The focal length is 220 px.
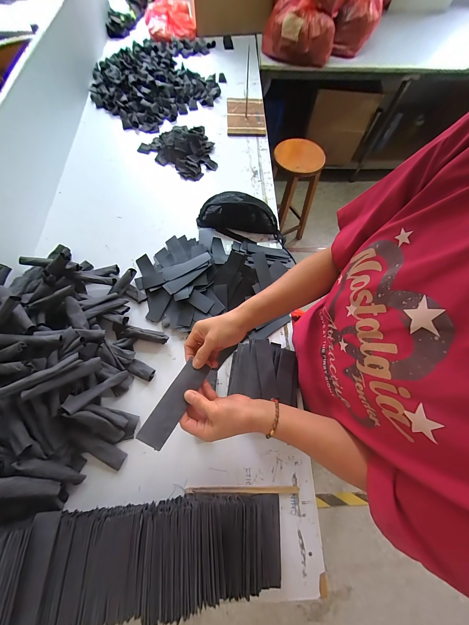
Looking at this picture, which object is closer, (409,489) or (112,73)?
(409,489)

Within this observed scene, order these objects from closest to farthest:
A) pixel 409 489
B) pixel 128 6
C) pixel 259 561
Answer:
pixel 409 489 < pixel 259 561 < pixel 128 6

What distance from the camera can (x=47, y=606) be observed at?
0.390m

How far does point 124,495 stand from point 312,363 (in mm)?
546

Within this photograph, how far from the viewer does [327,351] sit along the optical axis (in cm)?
37.1

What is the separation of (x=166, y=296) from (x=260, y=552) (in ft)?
2.202

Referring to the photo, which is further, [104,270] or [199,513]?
[104,270]

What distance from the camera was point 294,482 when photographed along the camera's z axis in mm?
546

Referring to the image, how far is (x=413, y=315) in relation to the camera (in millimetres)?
225

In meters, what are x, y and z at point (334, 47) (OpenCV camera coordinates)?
(0.550, -1.465, 1.222)

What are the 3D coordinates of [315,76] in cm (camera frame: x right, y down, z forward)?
(47.9, -139.0, 130.1)

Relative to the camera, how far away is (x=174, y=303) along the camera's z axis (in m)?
0.700

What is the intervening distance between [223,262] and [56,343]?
1.642 ft

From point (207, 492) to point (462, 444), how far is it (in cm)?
53.8

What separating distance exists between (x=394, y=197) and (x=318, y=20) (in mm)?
1619

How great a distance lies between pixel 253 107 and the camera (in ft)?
3.679

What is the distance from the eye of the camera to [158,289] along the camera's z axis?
713 millimetres

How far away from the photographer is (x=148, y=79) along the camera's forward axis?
1.085 m

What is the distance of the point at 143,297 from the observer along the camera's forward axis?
0.712 m

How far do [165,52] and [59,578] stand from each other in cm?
202.4

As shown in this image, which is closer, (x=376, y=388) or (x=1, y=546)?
(x=376, y=388)

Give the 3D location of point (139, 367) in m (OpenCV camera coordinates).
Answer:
(-0.269, 0.155, 0.627)

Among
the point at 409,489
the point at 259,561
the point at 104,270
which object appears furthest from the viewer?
the point at 104,270
